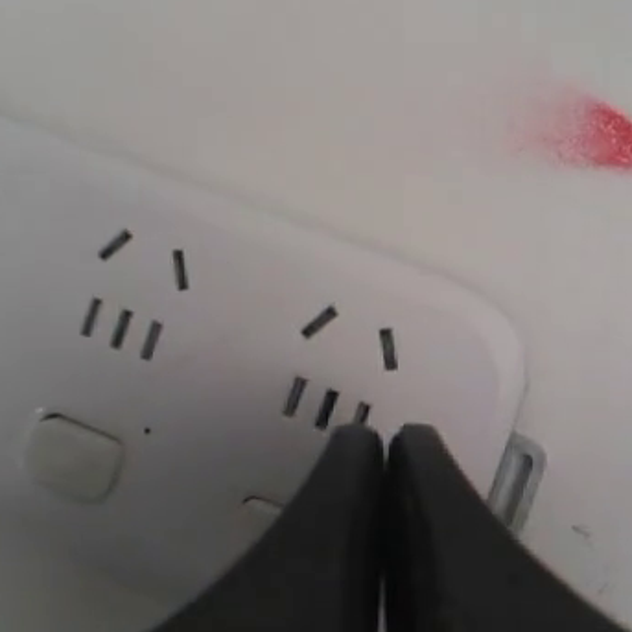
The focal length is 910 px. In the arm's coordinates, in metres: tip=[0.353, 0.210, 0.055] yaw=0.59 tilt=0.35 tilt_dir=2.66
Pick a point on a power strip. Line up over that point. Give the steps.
Power strip: pixel (8, 293)
Going straight down, the gripper lands at: (429, 435)
Error right in the picture ≈ -0.081 m
Error up in the picture ≈ 0.027 m
Picture right, in the arm's axes = (cos(yaw), sin(yaw)) = (cos(0.59), sin(0.59)) = (0.831, 0.556)
Picture up, in the arm's axes = (-sin(yaw), cos(yaw)) = (-0.556, 0.831)
Move = error right × picture right + error up × picture up = -0.081 × (0.831, 0.556) + 0.027 × (-0.556, 0.831) = (-0.082, -0.023) m
Target = tip + move = (0.353, 0.210) + (-0.082, -0.023) = (0.271, 0.187) m
Distance to move = √((-0.082)² + (-0.023)²) = 0.085 m
Lined up to begin with (within 0.02 m)? 0.085 ≥ 0.02, so no
